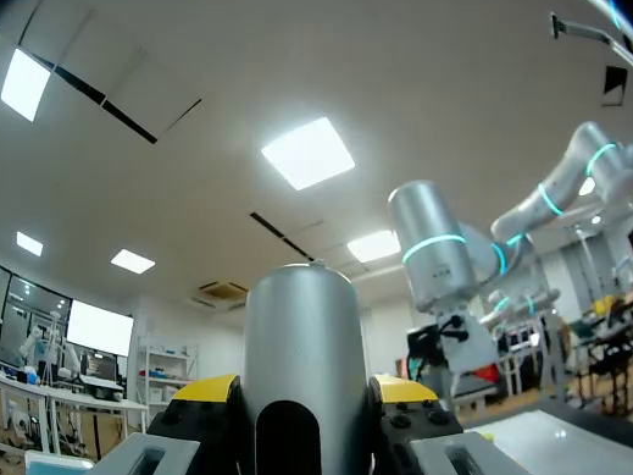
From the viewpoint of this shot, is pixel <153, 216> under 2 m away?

No.

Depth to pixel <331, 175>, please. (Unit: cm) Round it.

225

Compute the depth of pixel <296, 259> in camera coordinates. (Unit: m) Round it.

3.60

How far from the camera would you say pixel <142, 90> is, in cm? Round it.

131

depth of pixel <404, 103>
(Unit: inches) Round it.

68

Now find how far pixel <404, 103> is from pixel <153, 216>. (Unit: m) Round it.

2.69

